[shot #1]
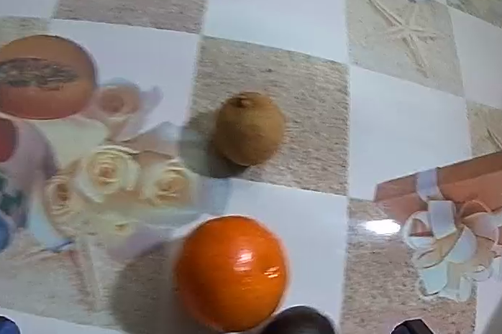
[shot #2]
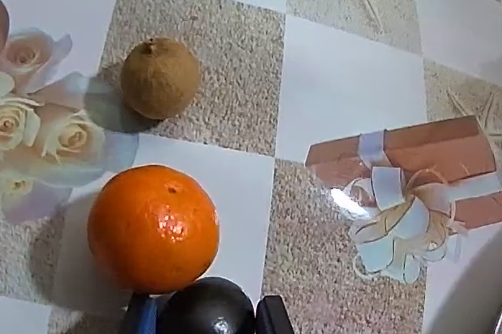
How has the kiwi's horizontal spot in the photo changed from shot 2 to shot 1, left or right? right
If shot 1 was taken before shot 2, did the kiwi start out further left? no
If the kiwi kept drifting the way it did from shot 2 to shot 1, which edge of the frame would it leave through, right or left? right
